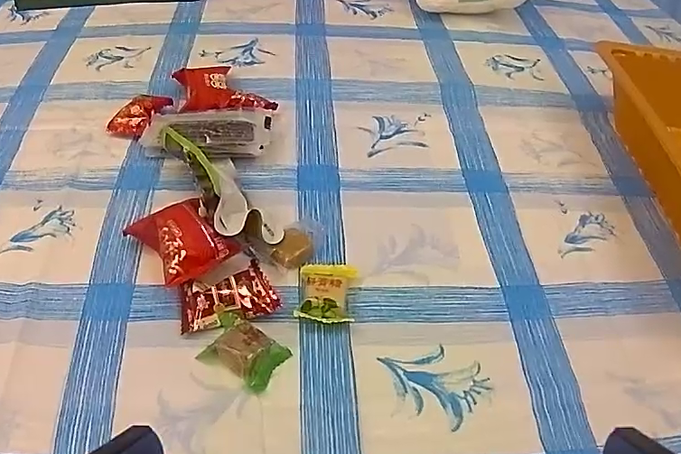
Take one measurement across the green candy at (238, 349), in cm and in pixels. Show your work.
Actual size ≈ 3.3 cm
Edge pixels: (218, 336), (274, 371)
Size in pixels = √((274 − 218)² + (371 − 336)²) = 66 px
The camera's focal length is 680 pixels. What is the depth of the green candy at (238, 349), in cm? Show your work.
Depth = focal length × actual size ÷ size in pixels = 680 × 3.3 ÷ 66 = 34.0 cm
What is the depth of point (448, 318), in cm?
37.9
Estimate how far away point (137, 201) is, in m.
0.42
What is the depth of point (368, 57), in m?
0.58
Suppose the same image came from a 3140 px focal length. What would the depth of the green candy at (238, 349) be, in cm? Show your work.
Depth = focal length × actual size ÷ size in pixels = 3140 × 3.3 ÷ 66 = 157.0 cm
